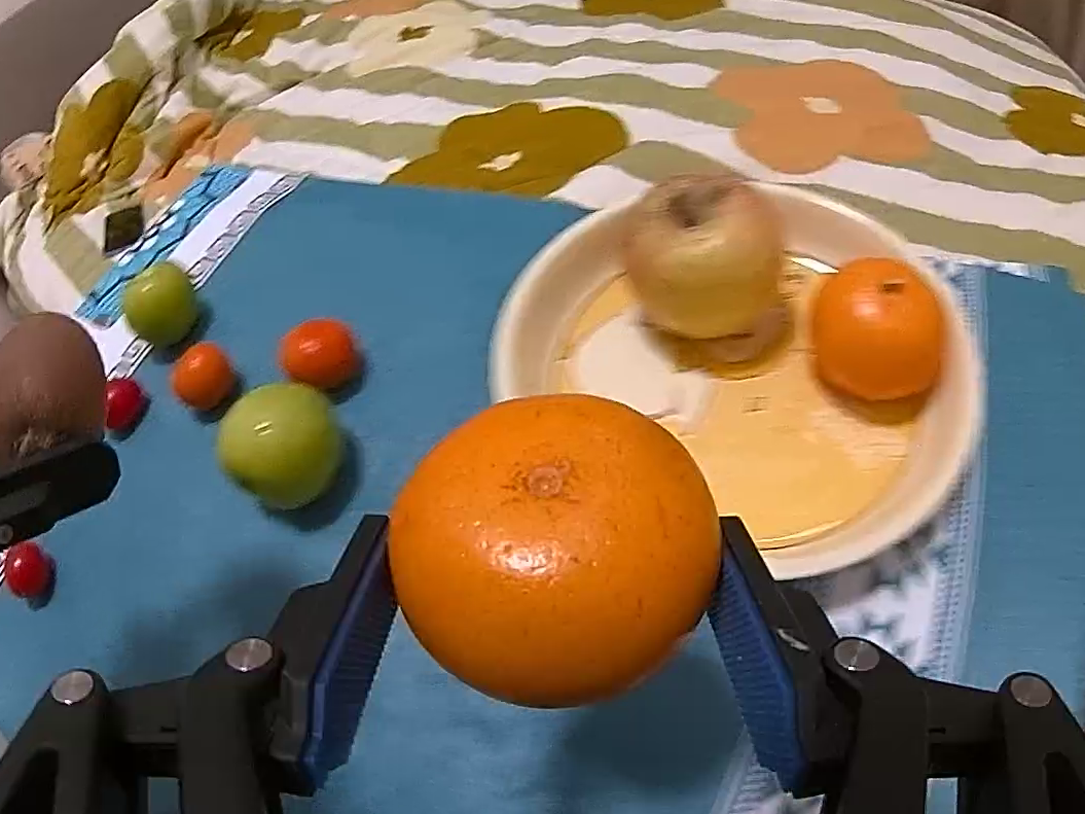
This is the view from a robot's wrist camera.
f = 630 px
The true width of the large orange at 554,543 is 5.3 centimetres.
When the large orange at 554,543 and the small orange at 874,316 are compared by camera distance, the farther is the small orange.
